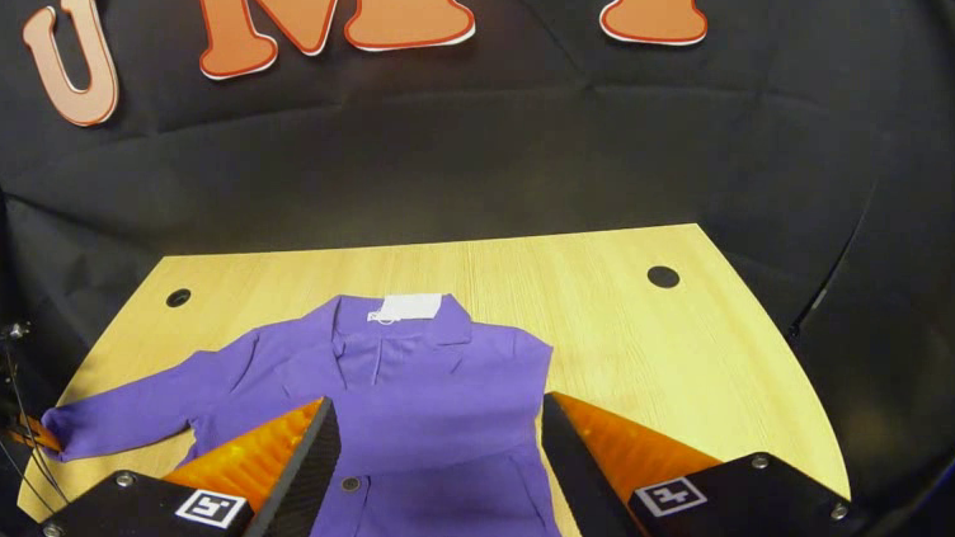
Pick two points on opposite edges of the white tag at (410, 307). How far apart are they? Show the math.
Real size ≈ 9.0 cm
Edges: (377, 309), (439, 306)
Apparent size = √((439 − 377)² + (309 − 306)²) = 62 px
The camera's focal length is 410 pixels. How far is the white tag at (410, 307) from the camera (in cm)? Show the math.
Depth = focal length × real size ÷ apparent size = 410 × 9.0 ÷ 62 = 59.5 cm
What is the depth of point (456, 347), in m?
0.499
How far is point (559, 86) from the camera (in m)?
0.477
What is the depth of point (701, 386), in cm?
37.4
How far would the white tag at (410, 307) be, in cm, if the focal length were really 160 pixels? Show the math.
Depth = focal length × real size ÷ apparent size = 160 × 9.0 ÷ 62 = 23.2 cm
